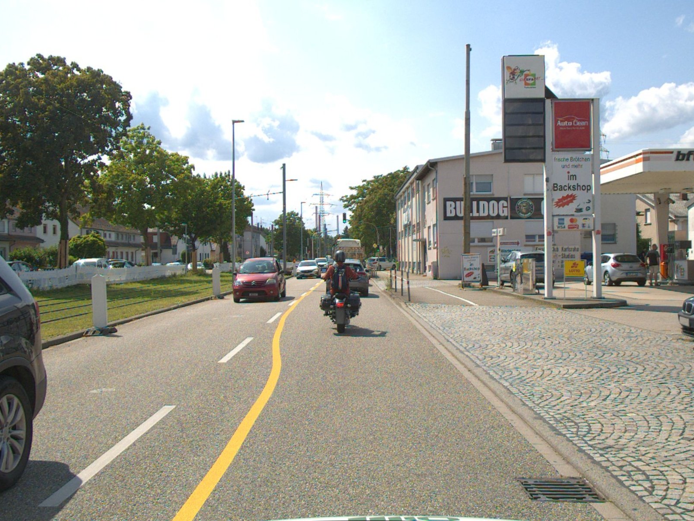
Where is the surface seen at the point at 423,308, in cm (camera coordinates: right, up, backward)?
(223, -134, -2047)

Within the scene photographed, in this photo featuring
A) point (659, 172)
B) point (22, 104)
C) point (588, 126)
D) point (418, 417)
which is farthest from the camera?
point (22, 104)

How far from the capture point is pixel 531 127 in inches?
861

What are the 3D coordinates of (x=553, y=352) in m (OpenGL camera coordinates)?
(3.19, -1.36, -10.75)

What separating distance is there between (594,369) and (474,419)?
120 inches

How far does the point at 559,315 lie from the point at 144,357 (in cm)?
1009

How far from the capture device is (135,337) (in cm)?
1422

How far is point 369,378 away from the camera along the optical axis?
9.05 metres

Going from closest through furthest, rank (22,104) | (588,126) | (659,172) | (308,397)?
1. (308,397)
2. (588,126)
3. (659,172)
4. (22,104)

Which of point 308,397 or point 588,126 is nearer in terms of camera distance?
point 308,397

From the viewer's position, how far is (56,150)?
34.8m

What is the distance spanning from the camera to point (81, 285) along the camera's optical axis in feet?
127

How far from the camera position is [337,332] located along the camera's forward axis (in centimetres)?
1444

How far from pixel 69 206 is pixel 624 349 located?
3819 centimetres

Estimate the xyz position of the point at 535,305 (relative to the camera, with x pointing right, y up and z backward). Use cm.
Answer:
(539, -124, -1996)

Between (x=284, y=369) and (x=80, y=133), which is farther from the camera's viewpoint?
(x=80, y=133)

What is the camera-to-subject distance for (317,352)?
37.5 feet

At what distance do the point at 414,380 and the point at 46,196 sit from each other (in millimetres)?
30830

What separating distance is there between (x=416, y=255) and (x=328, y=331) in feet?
152

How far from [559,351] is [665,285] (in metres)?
20.9

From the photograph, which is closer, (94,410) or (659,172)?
(94,410)

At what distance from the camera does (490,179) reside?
151ft

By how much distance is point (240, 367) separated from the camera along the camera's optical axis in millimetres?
9918
